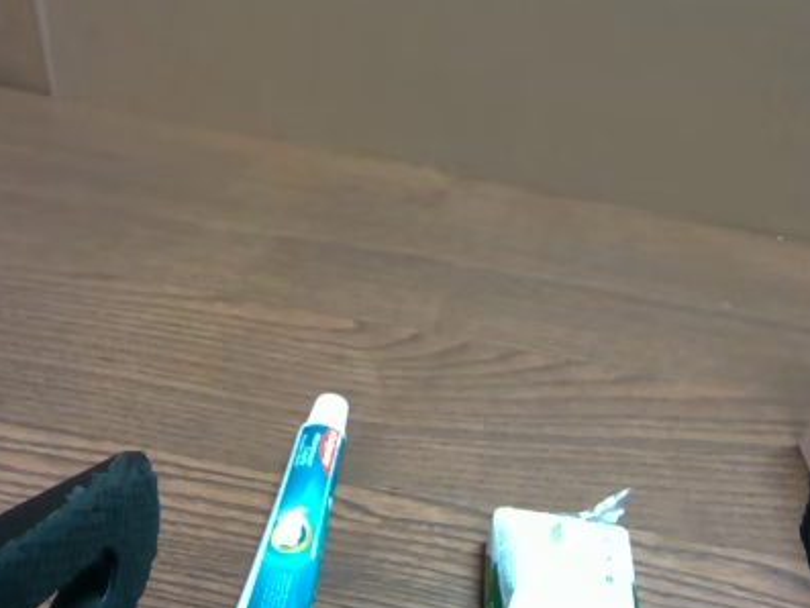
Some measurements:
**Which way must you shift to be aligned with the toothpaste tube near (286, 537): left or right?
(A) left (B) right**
A

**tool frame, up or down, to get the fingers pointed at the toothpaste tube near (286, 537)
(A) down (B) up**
A

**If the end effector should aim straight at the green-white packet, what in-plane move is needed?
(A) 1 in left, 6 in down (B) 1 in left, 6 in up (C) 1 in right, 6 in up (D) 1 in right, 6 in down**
D

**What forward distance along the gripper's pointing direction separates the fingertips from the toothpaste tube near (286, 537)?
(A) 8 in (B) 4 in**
B

